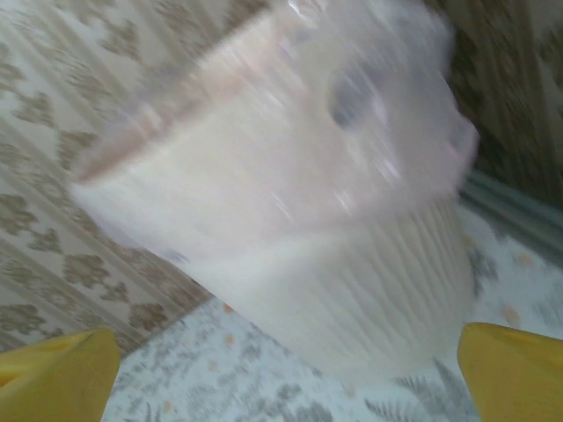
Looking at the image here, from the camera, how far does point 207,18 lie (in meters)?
0.425

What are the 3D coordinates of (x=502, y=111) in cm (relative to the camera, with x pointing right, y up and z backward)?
(23.7, 10.8, -36.8)

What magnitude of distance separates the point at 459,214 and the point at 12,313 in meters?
0.683

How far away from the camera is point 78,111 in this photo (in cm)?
43.9

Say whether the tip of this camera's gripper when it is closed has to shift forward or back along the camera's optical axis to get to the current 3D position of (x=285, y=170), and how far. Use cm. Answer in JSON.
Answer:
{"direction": "forward", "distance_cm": 7.5}

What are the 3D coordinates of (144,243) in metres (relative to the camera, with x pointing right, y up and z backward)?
(-0.091, -0.021, -0.223)

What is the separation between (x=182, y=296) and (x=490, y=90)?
54.7 cm

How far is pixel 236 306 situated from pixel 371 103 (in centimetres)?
17.4

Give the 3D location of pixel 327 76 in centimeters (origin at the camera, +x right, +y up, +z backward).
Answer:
(1.8, 5.7, -14.4)

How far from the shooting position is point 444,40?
6.30 inches

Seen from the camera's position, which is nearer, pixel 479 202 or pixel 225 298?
pixel 225 298

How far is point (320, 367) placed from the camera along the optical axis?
0.327 m

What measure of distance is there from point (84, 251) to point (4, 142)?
0.183m

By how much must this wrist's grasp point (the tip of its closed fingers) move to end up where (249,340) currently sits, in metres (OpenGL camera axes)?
(-0.048, -0.139, -0.366)

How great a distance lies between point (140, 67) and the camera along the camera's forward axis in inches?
17.01

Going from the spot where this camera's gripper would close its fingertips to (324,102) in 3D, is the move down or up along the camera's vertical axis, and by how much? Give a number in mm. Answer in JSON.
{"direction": "up", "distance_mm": 82}

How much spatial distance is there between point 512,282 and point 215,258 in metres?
0.285

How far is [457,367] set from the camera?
0.298 meters

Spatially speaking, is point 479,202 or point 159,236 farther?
point 479,202

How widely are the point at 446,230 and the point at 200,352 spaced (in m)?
0.398

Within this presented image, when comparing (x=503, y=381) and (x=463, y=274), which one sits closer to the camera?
(x=503, y=381)

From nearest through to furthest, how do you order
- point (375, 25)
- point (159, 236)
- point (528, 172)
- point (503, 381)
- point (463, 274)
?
point (503, 381) → point (375, 25) → point (159, 236) → point (463, 274) → point (528, 172)

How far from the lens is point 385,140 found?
0.158 metres

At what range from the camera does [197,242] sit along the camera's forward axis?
0.201 metres

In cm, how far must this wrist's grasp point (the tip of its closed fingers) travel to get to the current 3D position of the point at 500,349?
5.1

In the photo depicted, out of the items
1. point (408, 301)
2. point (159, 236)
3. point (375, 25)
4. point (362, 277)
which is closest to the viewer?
point (375, 25)

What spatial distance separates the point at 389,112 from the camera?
154 millimetres
